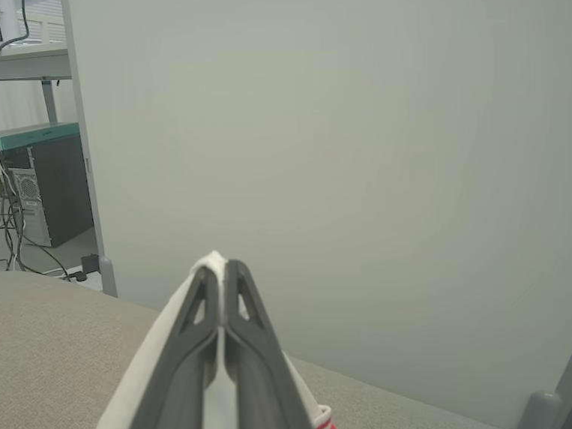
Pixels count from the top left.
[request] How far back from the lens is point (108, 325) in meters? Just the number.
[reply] 0.450
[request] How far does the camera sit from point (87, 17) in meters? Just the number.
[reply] 0.587
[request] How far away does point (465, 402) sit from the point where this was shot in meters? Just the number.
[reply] 0.646
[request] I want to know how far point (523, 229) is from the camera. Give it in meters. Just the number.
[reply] 0.529
